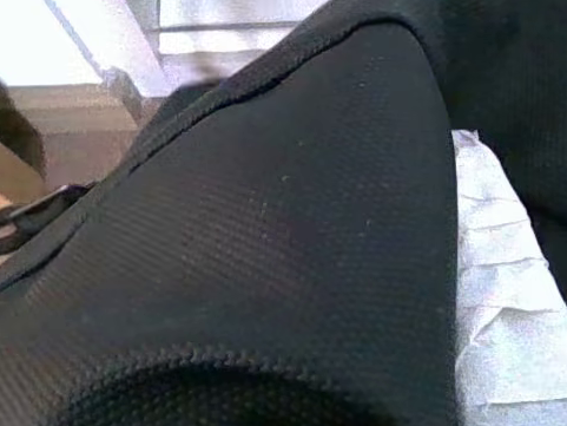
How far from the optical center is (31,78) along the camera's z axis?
0.65 metres

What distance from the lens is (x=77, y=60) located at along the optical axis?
62.7 centimetres

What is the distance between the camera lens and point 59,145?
0.72 meters

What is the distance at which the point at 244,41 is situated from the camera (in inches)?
26.38

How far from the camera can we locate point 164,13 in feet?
2.25

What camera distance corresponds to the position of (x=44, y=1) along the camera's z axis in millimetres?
546

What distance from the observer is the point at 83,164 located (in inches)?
28.09

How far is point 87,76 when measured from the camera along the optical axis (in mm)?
654
